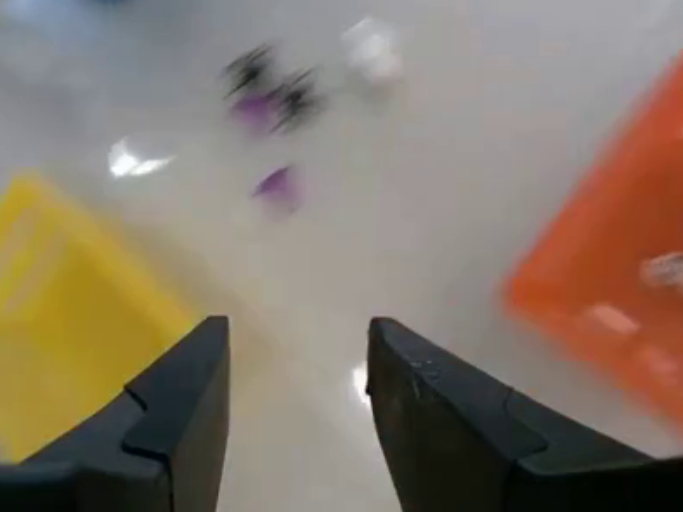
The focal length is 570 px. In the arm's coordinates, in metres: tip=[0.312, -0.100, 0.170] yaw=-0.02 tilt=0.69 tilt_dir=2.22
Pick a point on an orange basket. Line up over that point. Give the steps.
Orange basket: at (678, 292)
Going straight down, the gripper lands at: (449, 349)
Offset right in the image ≈ 0.090 m
Offset up in the image ≈ 0.023 m
Image right, in the arm's axes = (cos(yaw), sin(yaw)) = (cos(-0.02), sin(-0.02)) = (1.000, -0.020)
Image up, in the arm's axes = (-sin(yaw), cos(yaw)) = (0.020, 1.000)
Move = offset right · image right + offset up · image up = 0.090 · (1.000, -0.020) + 0.023 · (0.020, 1.000) = (0.090, 0.021) m
Goal = tip + move = (0.312, -0.100) + (0.090, 0.021) = (0.402, -0.079) m
Distance to move = √(0.090² + 0.021²) = 0.092 m
Already lined up (within 0.02 m)? 0.092 ≥ 0.02, so no
